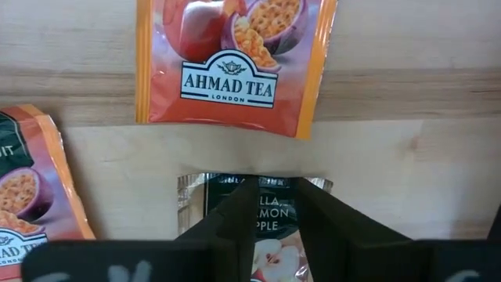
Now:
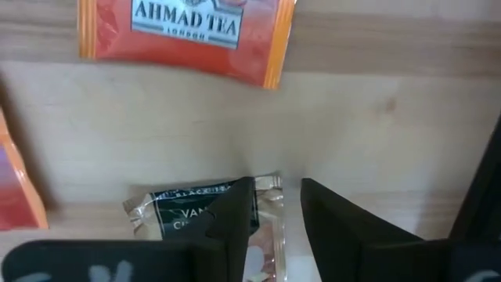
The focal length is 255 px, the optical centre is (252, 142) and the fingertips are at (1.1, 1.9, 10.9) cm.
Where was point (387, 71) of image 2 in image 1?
[409, 115]
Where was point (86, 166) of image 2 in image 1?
[137, 211]
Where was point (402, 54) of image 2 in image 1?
[423, 100]
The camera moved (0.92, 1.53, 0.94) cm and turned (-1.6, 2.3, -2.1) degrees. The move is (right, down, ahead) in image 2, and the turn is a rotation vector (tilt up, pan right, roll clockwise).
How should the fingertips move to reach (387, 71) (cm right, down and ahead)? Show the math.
Same point in image 1: (409, 115)
Lens distortion: small
Corrected for the turn = (409, 115) rotated by (1.6, -2.3, 2.1) degrees = (397, 114)
Disparity in y = 114 - 71 = 43 px
Pixels from centre = 114 - 142 = -28 px
Depth = (focal length × move down - pixels from centre × move ahead) / disparity = (255 × 1.53 - (-28) × 0.94) / 43 = (390.15 - (-26.32)) / 43 = 416.47 / 43 = 9.7 cm
Right of the camera = (x - centre x) × depth / focal length = (387 - 252) × 9.7 / 255 = 5.1 cm
Down from the camera = (y - centre y) × depth / focal length = (71 - 142) × 9.7 / 255 = -2.7 cm
From the fingertips = (right, down, depth) - fingertips = (5.1, -2.7, 9.7) - (1.1, 1.9, 10.9) = (4.0, -4.6, -1.2) cm
Is that point where the fingertips would close? no
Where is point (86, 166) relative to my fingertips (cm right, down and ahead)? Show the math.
Same point in image 1: (137, 211)
Lens distortion: small
Corrected for the turn = (137, 211) rotated by (1.6, -2.3, 2.1) degrees = (123, 200)
Disparity in x = 123 - 86 = 37 px
Pixels from centre = 123 - 252 = -129 px
Depth = (focal length × move right - pixels from centre × move ahead) / disparity = (255 × 0.92 - (-129) × 0.94) / 37 = (234.6 - (-121.26)) / 37 = 355.86 / 37 = 9.6 cm
Right of the camera = (x - centre x) × depth / focal length = (86 - 252) × 9.6 / 255 = -6.2 cm
Down from the camera = (y - centre y) × depth / focal length = (166 - 142) × 9.6 / 255 = 0.9 cm
From the fingertips = (right, down, depth) - fingertips = (-6.2, 0.9, 9.6) - (1.1, 1.9, 10.9) = (-7.3, -1.0, -1.3) cm
Is that point where the fingertips would close? no
